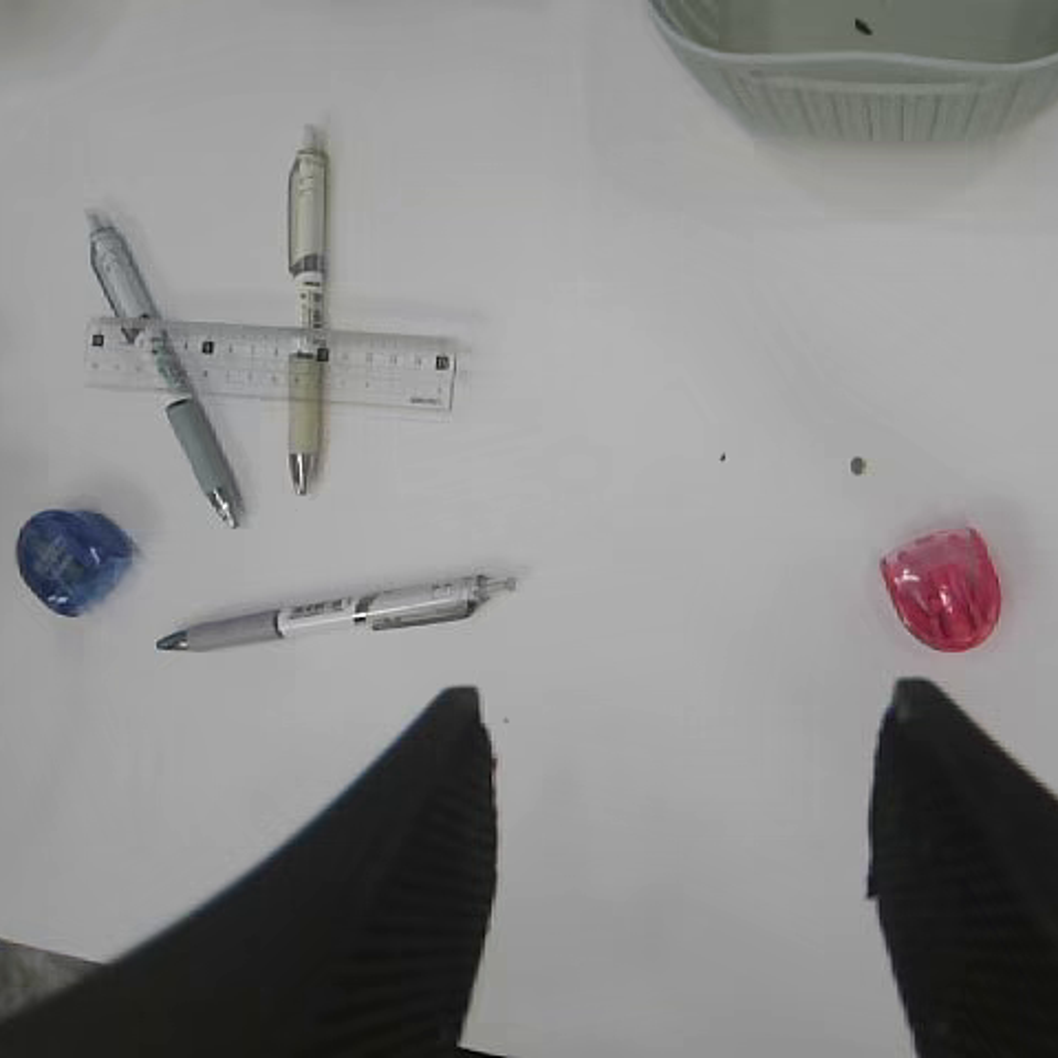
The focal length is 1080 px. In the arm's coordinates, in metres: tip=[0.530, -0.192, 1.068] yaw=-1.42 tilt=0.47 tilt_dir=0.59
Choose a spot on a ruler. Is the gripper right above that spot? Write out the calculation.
Ruler: pixel (406, 373)
Going straight down, the gripper lands at: (823, 550)
Error right in the image: about -0.164 m
Error up in the image: about 0.068 m
Image right, in the arm's axes = (cos(yaw), sin(yaw)) = (cos(-1.42), sin(-1.42)) = (0.150, -0.989)
Image up, in the arm's axes = (-sin(yaw), cos(yaw)) = (0.989, 0.150)
Move = error right * image right + error up * image up = -0.164 * (0.150, -0.989) + 0.068 * (0.989, 0.150) = (0.043, 0.172) m
Goal = tip + move = (0.530, -0.192) + (0.043, 0.172) = (0.573, -0.020) m
Length of the move = sqrt(0.043^2 + 0.172^2) = 0.177 m
Lined up (within 0.02 m)? 0.177 >= 0.02, so no
